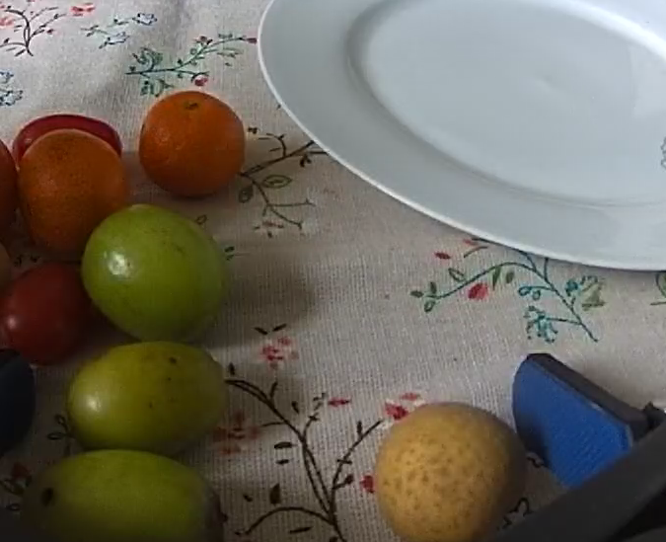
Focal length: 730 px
Is the surface at (247, 294) in excess of 10 inches from the lens? Return a boolean.
false

Can you measure the surface at (413, 193) to the surface at (281, 166)? Use a full sentence.
As the crow flies, the surface at (413, 193) to the surface at (281, 166) is 1.8 inches.

How far is the surface at (298, 353) from me, looking through this camera? Use a full sentence.
Relative to the camera, the surface at (298, 353) sits at a depth of 6.6 inches.

Estimate the camera's range to the surface at (447, 107). Use a full sentence.
The distance between the lens and the surface at (447, 107) is 9.2 inches.

how far the surface at (298, 353) from the surface at (460, 490)
Use a full sentence.
As the crow flies, the surface at (298, 353) to the surface at (460, 490) is 2.3 inches.

